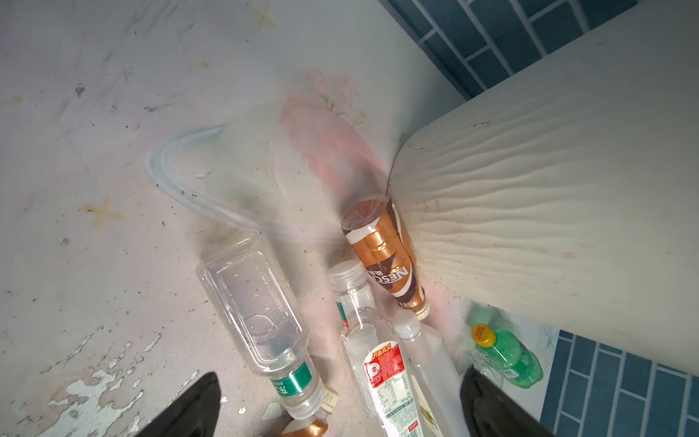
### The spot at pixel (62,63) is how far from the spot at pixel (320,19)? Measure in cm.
22.7

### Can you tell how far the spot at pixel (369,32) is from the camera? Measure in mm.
320

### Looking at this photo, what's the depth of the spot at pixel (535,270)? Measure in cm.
18.2

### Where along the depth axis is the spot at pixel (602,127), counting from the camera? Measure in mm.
147

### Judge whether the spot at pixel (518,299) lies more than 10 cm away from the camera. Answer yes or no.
Yes.

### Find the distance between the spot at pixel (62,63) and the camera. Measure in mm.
181

